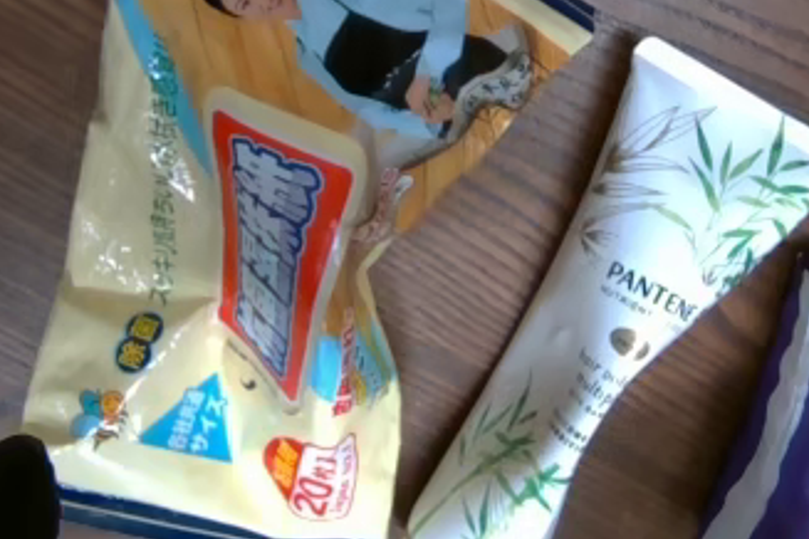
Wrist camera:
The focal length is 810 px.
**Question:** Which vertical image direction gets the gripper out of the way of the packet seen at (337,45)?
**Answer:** down

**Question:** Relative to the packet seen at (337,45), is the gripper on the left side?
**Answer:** no

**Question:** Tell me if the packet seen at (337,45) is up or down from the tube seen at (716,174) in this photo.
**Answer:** up

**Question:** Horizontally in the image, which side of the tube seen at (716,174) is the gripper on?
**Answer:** left

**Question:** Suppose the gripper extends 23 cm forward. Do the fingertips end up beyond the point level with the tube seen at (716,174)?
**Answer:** yes

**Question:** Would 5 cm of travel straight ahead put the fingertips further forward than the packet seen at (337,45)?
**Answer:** no

